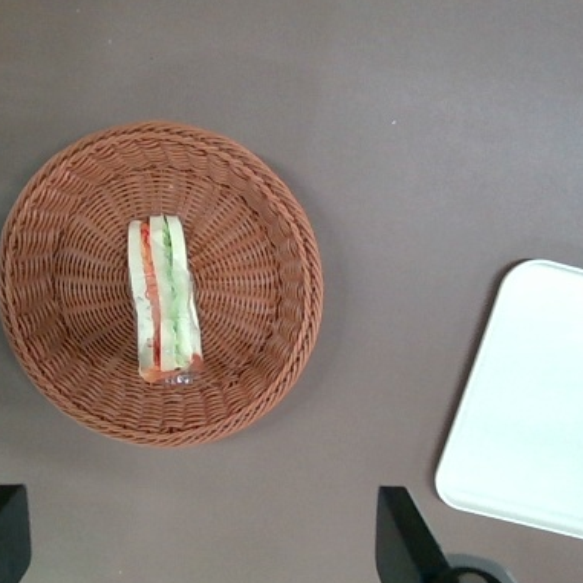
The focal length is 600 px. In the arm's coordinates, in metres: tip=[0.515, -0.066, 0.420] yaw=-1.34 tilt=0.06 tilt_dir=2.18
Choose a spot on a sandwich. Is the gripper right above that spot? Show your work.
Sandwich: pixel (167, 328)
Going straight down, the gripper lands at: (260, 279)
Error right in the picture ≈ -0.079 m
Error up in the picture ≈ -0.033 m
Picture right, in the arm's axes = (cos(yaw), sin(yaw)) = (cos(-1.34), sin(-1.34)) = (0.229, -0.973)
Picture up, in the arm's axes = (-sin(yaw), cos(yaw)) = (0.973, 0.229)
Move = error right × picture right + error up × picture up = -0.079 × (0.229, -0.973) + (-0.033) × (0.973, 0.229) = (-0.050, 0.069) m
New position = tip + move = (0.515, -0.066) + (-0.050, 0.069) = (0.465, 0.003) m
Length of the move = √((-0.050)² + 0.069²) = 0.085 m
Lined up (within 0.02 m)? 0.085 ≥ 0.02, so no
